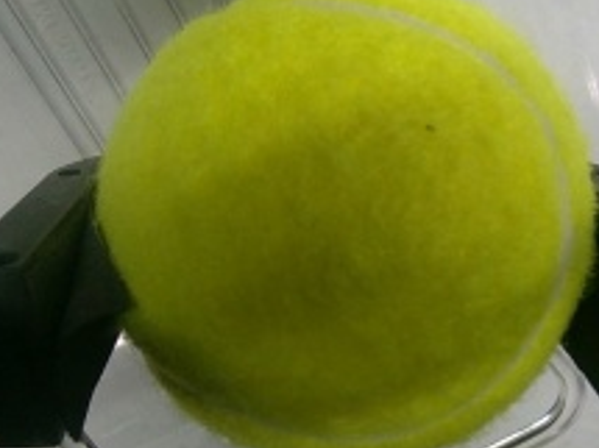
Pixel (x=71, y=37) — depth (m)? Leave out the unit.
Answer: 0.136
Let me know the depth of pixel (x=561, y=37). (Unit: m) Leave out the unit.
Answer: 0.149
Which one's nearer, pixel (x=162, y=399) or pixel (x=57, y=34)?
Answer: pixel (x=57, y=34)
